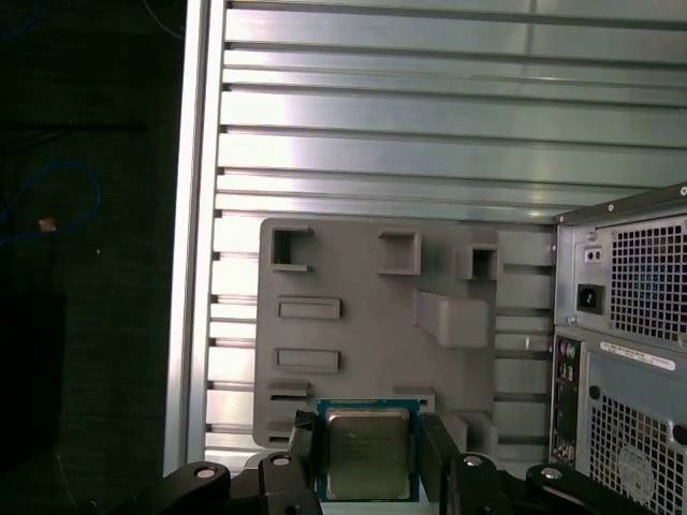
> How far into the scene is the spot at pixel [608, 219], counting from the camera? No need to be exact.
334 mm.
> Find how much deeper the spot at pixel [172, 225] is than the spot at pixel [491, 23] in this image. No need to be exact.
839 mm.
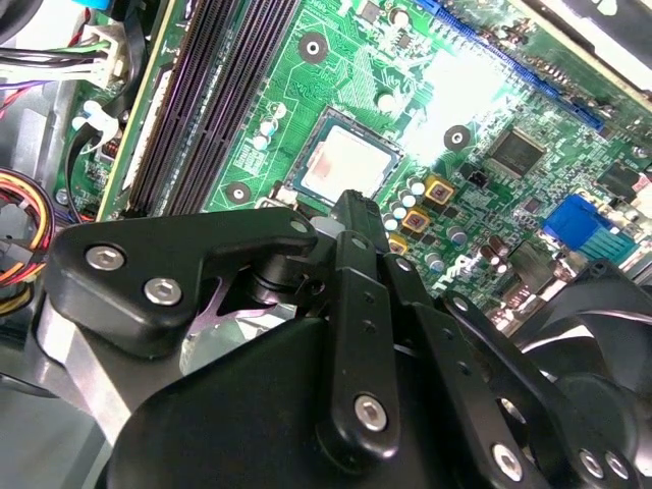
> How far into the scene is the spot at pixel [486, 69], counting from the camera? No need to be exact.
169 mm.
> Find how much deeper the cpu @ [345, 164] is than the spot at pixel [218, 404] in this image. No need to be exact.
126 mm.
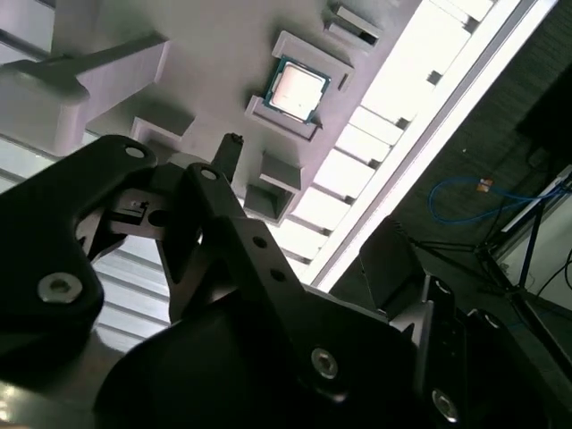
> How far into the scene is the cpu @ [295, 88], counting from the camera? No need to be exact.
250 mm.
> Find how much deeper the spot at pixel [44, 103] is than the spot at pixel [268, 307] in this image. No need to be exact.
60 mm.
